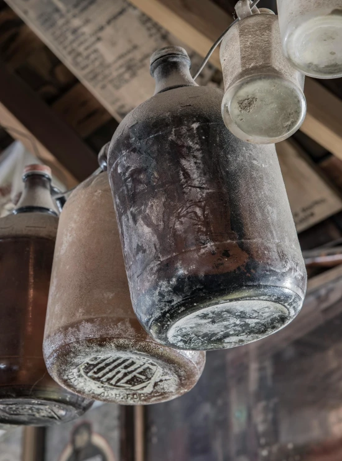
1. The amber glass jug at (x=203, y=218) — depth?
83 centimeters
2. Say the depth of pixel (x=93, y=270).
98 centimeters
3. Pixel (x=143, y=381) — depth?
101 centimeters
